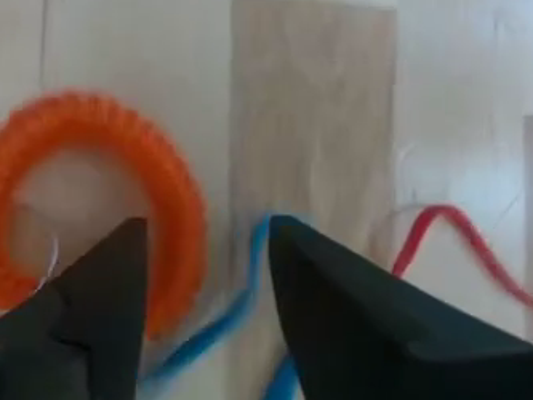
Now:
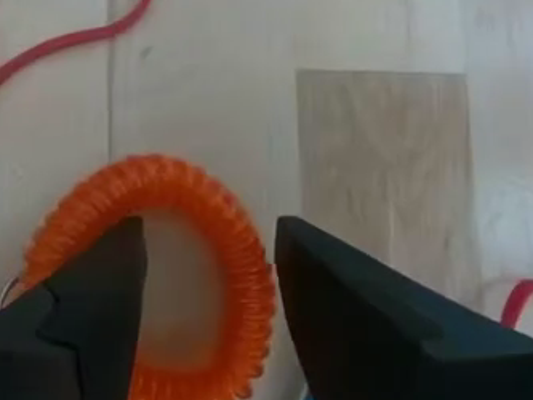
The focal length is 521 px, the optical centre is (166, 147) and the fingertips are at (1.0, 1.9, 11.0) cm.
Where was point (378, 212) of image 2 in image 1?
[304, 136]
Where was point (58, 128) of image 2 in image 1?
out of view
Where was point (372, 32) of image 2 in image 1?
out of view
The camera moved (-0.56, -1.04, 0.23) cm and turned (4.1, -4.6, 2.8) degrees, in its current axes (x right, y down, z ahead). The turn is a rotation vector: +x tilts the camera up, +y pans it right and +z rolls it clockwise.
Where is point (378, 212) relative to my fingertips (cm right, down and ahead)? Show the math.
Same point in image 1: (304, 136)
Lens distortion: small
With the camera's turn undone = (304, 136) rotated by (-4.1, 4.6, -2.8) degrees = (350, 166)
Disparity in y = 166 − 212 = -46 px
Pixels from centre = 166 − 147 = 19 px
Depth = (focal length × move down − pixels from centre × move ahead) / disparity = (521 × (-1.04) − 19 × 0.23) / (-46) = (-541.84 − 4.37) / (-46) = -546.21 / (-46) = 11.9 cm
Right of the camera = (x − centre x) × depth / focal length = (378 − 166) × 11.9 / 521 = 4.8 cm
Down from the camera = (y − centre y) × depth / focal length = (212 − 147) × 11.9 / 521 = 1.5 cm
From the fingertips = (right, down, depth) − fingertips = (4.8, 1.5, 11.9) − (1.0, 1.9, 11.0) = (3.8, -0.4, 0.9) cm
Would closing now pinch that exact spot? maybe
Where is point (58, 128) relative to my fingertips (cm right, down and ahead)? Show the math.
Same point in image 1: out of view, so can't triangulate
Estimated depth ≈ 10.1 cm
Right of the camera = (x − centre x) × depth / focal length = (58 − 166) × 10.1 / 521 = -2.1 cm
Down from the camera = (y − centre y) × depth / focal length = (128 − 147) × 10.1 / 521 = -0.4 cm
From the fingertips = (right, down, depth) − fingertips = (-2.1, -0.4, 10.1) − (1.0, 1.9, 11.0) = (-3.1, -2.3, -0.9) cm
Would closing now pinch that exact spot? no
